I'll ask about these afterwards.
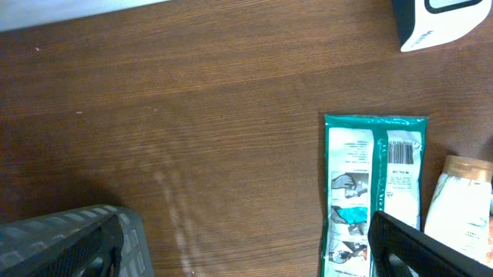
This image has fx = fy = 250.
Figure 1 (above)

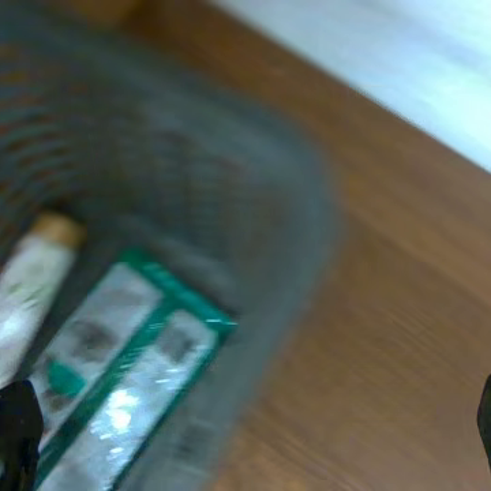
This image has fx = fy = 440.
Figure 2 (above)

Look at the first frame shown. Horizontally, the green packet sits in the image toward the right.
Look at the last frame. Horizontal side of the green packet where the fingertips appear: right
